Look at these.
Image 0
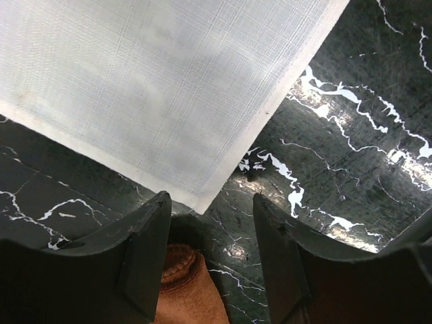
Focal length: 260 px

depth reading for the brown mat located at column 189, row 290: 6.4 inches
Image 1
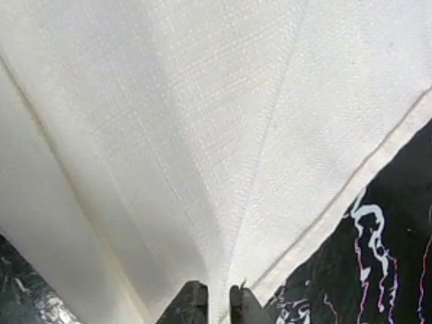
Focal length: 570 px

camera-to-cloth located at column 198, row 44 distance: 5.8 inches
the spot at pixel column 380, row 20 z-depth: 7.6 inches
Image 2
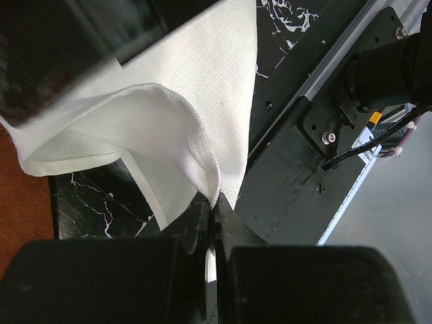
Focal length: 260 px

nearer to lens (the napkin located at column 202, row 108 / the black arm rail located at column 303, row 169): The napkin
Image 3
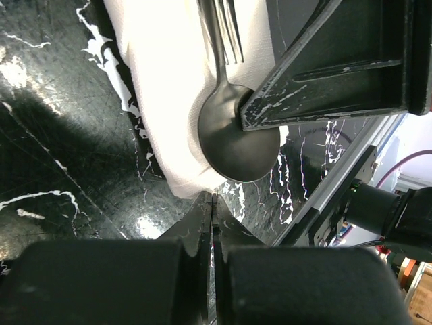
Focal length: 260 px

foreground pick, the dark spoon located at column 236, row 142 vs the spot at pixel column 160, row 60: The spot at pixel column 160, row 60
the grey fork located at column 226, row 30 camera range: 5.3 inches
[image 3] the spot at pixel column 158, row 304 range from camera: 1.2 inches
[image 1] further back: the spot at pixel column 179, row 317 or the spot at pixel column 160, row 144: The spot at pixel column 160, row 144
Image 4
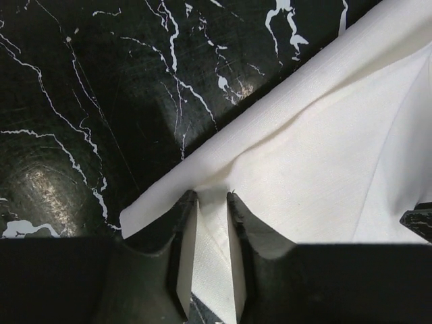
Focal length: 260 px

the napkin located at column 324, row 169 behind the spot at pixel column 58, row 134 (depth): 2.3 inches
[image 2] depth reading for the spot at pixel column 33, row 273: 1.2 inches
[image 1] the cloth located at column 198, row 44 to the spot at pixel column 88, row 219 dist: 2.1 inches
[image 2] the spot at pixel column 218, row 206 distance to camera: 4.7 inches
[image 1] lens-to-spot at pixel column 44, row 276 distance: 5.6 inches
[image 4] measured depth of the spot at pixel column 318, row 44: 6.7 inches
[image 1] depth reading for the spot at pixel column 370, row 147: 8.4 inches
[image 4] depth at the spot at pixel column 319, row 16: 6.5 inches
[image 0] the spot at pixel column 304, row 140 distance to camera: 6.0 inches
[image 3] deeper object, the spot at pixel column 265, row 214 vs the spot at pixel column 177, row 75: The spot at pixel column 265, row 214
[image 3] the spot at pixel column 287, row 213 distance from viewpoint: 11.4 inches
